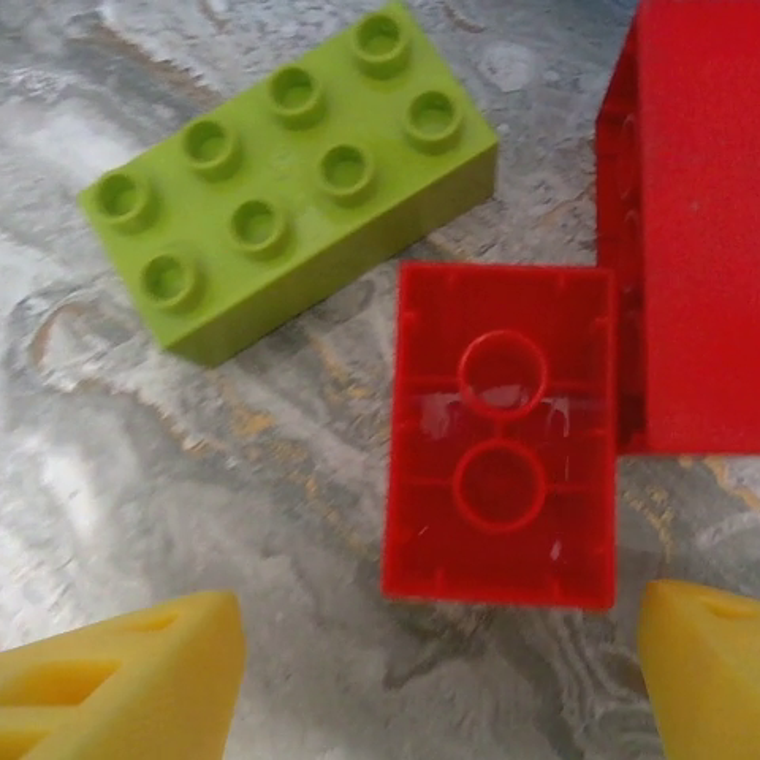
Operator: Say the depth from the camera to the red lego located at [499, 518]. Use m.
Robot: 0.09
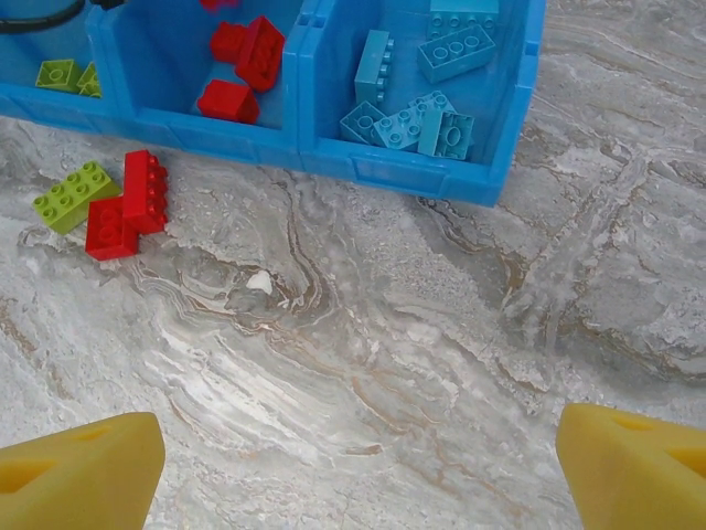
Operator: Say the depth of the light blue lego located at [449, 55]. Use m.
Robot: 0.40
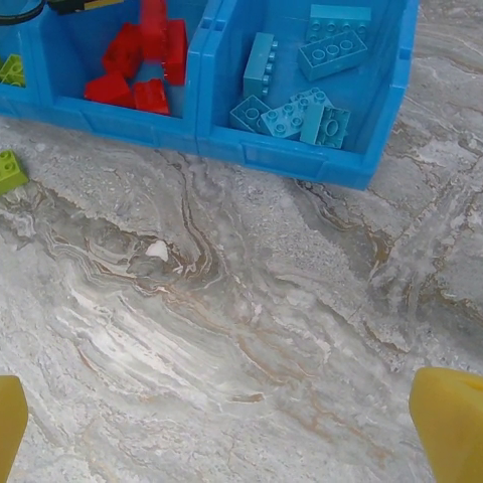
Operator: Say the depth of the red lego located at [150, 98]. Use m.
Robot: 0.40
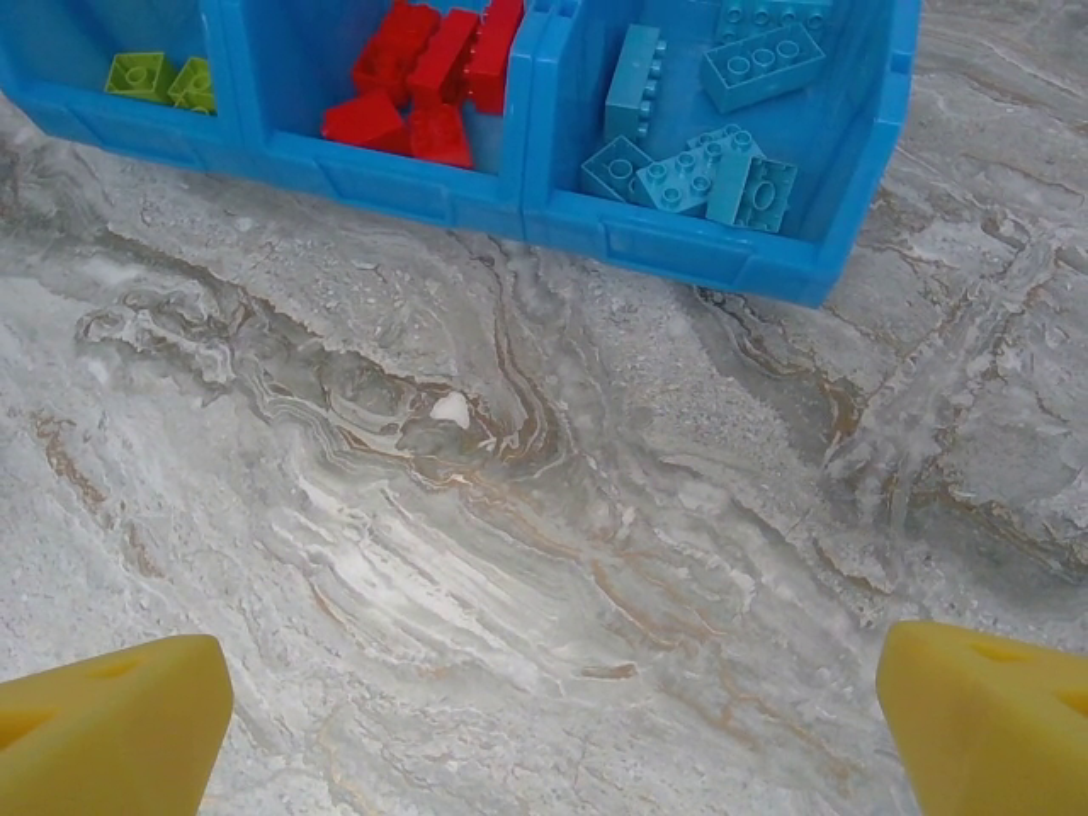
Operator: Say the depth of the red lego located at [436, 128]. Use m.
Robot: 0.38
